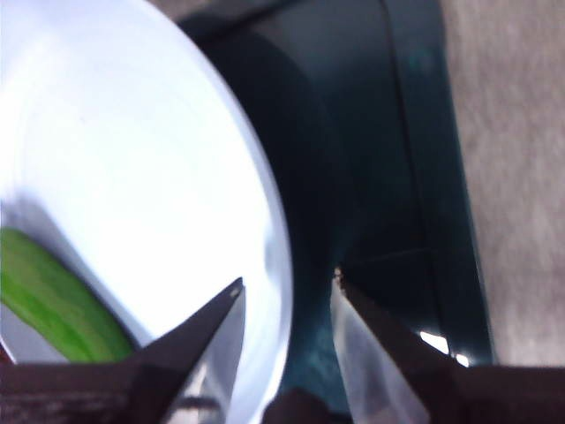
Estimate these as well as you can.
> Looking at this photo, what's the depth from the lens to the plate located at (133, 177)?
17.4cm
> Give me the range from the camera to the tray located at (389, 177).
12.4cm
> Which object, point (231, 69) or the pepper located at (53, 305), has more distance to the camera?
the pepper located at (53, 305)
